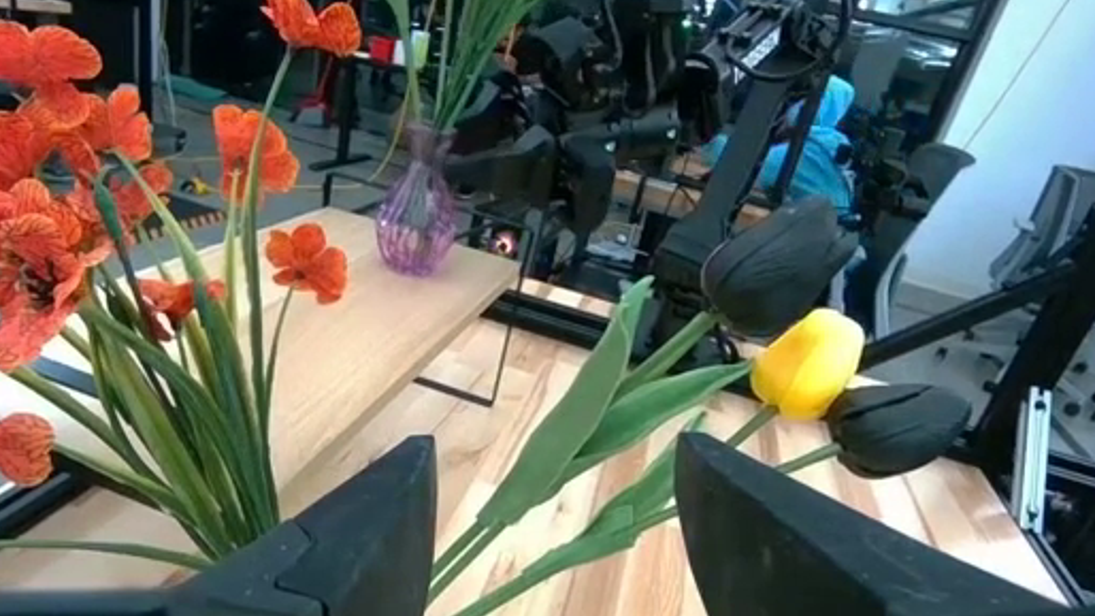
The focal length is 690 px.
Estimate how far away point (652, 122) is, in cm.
51.4
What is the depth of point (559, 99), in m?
0.465
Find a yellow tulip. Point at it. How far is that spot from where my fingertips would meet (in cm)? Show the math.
Where the fingertips would meet: pixel (564, 466), depth ≈ 11.0 cm
Yellow tulip: pixel (810, 361), depth ≈ 26.6 cm
Ahead = object depth - fingertip depth = 26.6 - 11.0 = 15.6 cm
Right of the fingertips ≈ 11.0 cm
Down from the fingertips ≈ -1.3 cm
Total distance = sqrt(ahead^2 + right^2 + down^2) = sqrt(15.6^2 + 11.0^2 + (-1.3)^2) = 19.1 cm
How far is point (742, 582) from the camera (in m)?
0.082
